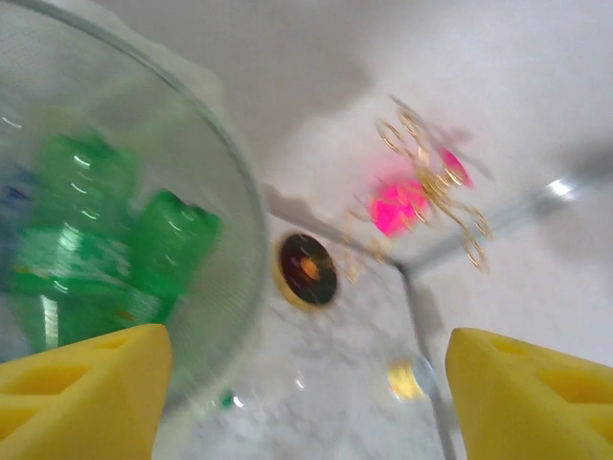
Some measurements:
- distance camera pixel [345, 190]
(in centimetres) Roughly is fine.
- approximately 73 centimetres
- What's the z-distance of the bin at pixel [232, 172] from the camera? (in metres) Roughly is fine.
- approximately 0.30 metres
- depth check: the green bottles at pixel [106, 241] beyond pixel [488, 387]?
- yes
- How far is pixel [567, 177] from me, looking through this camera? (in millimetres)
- approximately 747 millimetres
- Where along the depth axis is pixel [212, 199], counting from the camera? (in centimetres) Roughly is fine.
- approximately 30 centimetres
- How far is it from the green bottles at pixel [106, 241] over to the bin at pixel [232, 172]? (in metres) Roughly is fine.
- approximately 0.11 metres
